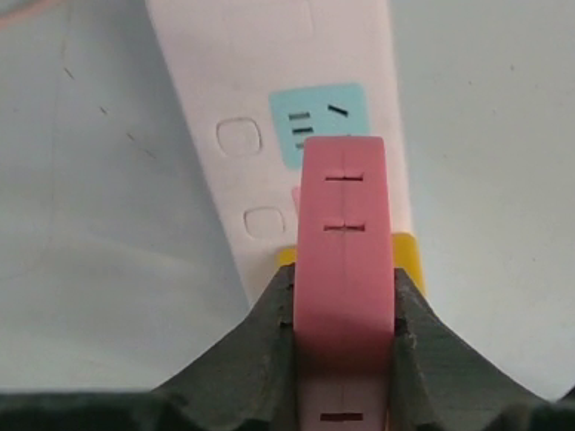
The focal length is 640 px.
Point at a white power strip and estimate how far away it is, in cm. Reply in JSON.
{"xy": [270, 21], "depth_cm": 20.8}
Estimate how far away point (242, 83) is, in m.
0.222
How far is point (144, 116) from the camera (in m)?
0.264
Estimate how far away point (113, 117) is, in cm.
26.4
